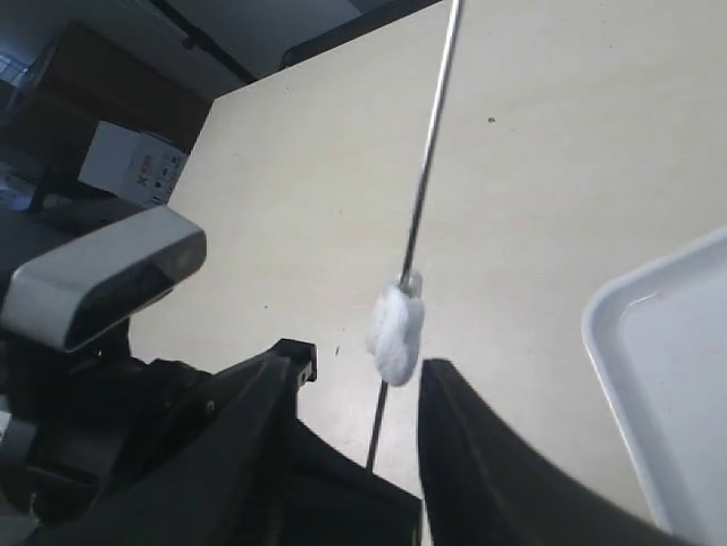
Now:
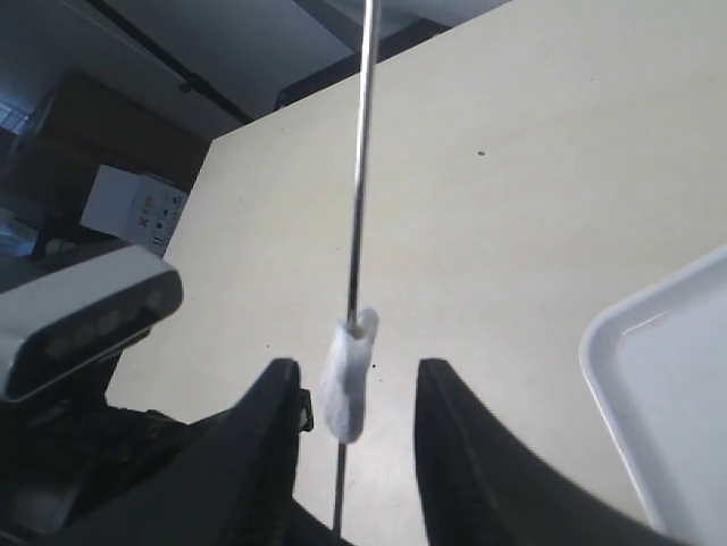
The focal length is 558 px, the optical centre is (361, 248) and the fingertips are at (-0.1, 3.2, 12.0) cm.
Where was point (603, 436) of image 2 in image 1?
[601, 405]
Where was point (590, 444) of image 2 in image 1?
[587, 413]
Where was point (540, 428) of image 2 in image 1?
[537, 396]
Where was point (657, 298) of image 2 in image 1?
[663, 272]
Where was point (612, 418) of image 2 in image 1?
[612, 389]
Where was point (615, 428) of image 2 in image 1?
[614, 399]
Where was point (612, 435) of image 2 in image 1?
[611, 405]
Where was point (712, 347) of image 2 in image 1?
[716, 322]
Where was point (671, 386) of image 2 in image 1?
[673, 359]
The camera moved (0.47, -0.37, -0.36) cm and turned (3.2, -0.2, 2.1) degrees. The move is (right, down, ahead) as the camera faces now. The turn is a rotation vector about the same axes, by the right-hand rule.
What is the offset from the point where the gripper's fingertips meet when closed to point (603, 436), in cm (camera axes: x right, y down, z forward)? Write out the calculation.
Match in image 1: (601, 405)
Lens distortion: small
Corrected for the turn = (601, 405) rotated by (-3.2, 0.2, -2.1) degrees = (614, 430)
Shift in x = 614 - 603 = 11 px
Pixels from centre = 614 - 361 = 253 px
Depth = (focal length * move right - pixels from centre * move ahead) / shift = (558 * 0.47 - 253 * (-0.36)) / 11 = (262.26 - (-91.08)) / 11 = 353.34 / 11 = 32.1 cm
Right of the camera: about 13.8 cm
Down from the camera: about 10.6 cm
Offset = (right, down, depth) - fingertips = (13.8, 10.6, 32.1) - (-0.1, 3.2, 12.0) = (13.9, 7.4, 20.1) cm
Between the fingers? no
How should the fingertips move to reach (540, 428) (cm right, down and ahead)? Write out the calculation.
Match in image 1: (537, 396)
Lens distortion: small
Corrected for the turn = (537, 396) rotated by (-3.2, 0.2, -2.1) degrees = (548, 423)
Shift in x = 548 - 540 = 8 px, too small to triangulate
Depth: about 35.0 cm
Right of the camera: about 11.1 cm
Down from the camera: about 11.1 cm
Offset = (right, down, depth) - fingertips = (11.1, 11.1, 35.0) - (-0.1, 3.2, 12.0) = (11.2, 7.9, 23.0) cm
Between the fingers? no
